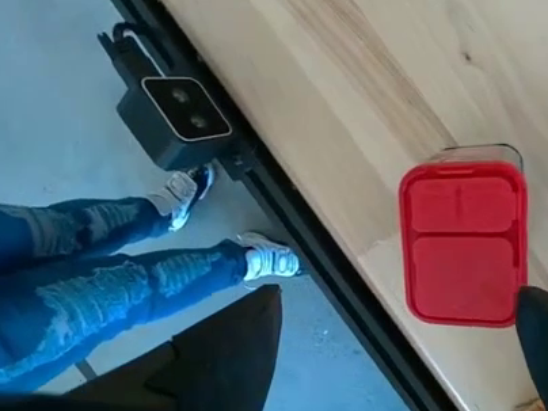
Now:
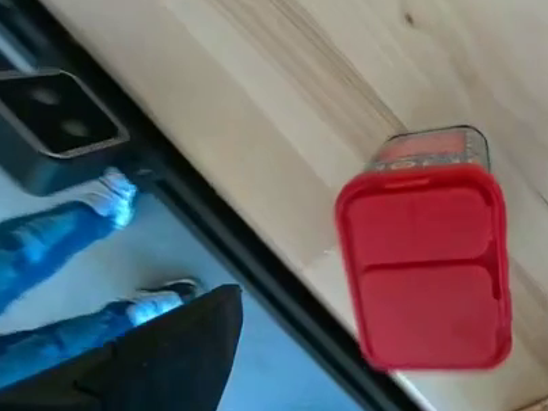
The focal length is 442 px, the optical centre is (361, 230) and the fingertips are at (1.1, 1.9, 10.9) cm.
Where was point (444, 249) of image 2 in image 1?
[479, 223]
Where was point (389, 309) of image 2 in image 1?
[433, 269]
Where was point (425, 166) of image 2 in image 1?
[470, 160]
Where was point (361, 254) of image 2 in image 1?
[415, 223]
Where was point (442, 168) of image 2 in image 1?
[483, 162]
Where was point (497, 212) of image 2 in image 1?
[520, 197]
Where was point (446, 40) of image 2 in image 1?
[497, 76]
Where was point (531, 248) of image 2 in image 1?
out of view
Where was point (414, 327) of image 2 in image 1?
[449, 286]
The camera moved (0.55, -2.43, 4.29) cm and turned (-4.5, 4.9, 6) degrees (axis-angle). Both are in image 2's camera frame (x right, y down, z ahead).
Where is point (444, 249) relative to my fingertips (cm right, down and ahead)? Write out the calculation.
Same point in image 1: (479, 223)
Lens distortion: small
Corrected for the turn = (479, 223) rotated by (4.5, -4.9, -6) degrees = (437, 178)
Disparity in y = 178 − 249 = -71 px
Pixels from centre = 178 − 230 = -52 px
Depth = (focal length × move down − pixels from centre × move ahead) ÷ disparity = (442 × (-2.43) − (-52) × 4.29) ÷ (-71) = (-1074.06 − (-223.08)) ÷ (-71) = -850.98 ÷ (-71) = 12.0 cm
Right of the camera = (x − centre x) × depth ÷ focal length = (444 − 361) × 12.0 ÷ 442 = 2.3 cm
Down from the camera = (y − centre y) × depth ÷ focal length = (249 − 230) × 12.0 ÷ 442 = 0.5 cm
From the fingertips = (right, down, depth) − fingertips = (2.3, 0.5, 12.0) − (1.1, 1.9, 10.9) = (1.2, -1.4, 1.1) cm
Would the fingertips close on that exact spot? maybe
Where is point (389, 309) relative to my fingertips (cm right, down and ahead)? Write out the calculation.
Same point in image 1: (433, 269)
Lens distortion: small
Corrected for the turn = (433, 269) rotated by (4.5, -4.9, -6) degrees = (396, 228)
Disparity in y = 228 − 309 = -81 px
Pixels from centre = 228 − 230 = -2 px
Depth = (focal length × move down − pixels from centre × move ahead) ÷ disparity = (442 × (-2.43) − (-2) × 4.29) ÷ (-81) = (-1074.06 − (-8.58)) ÷ (-81) = -1065.48 ÷ (-81) = 13.2 cm
Right of the camera = (x − centre x) × depth ÷ focal length = (389 − 361) × 13.2 ÷ 442 = 0.8 cm
Down from the camera = (y − centre y) × depth ÷ focal length = (309 − 230) × 13.2 ÷ 442 = 2.4 cm
From the fingertips = (right, down, depth) − fingertips = (0.8, 2.4, 13.2) − (1.1, 1.9, 10.9) = (-0.3, 0.5, 2.3) cm
Would the fingertips close on that exact spot? no
